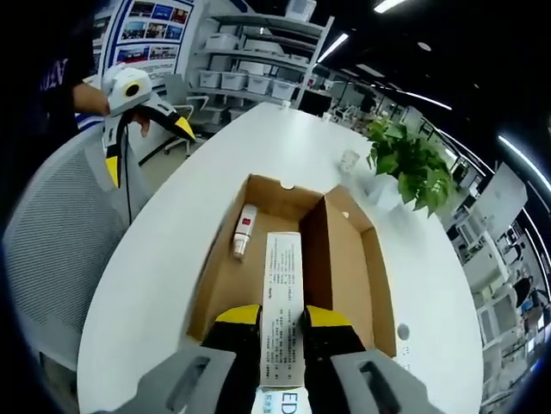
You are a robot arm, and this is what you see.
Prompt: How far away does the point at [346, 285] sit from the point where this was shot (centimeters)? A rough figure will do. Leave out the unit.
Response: 25

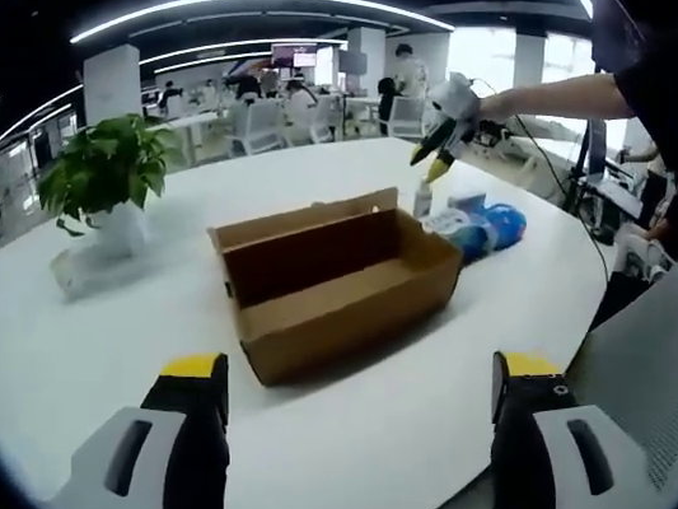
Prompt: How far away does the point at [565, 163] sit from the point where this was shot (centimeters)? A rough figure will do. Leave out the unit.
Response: 145

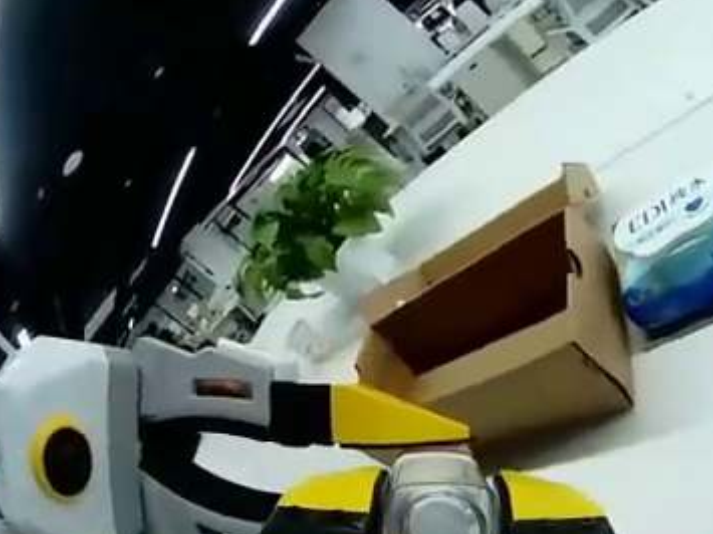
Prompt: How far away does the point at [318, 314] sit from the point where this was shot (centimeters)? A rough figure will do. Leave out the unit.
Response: 119

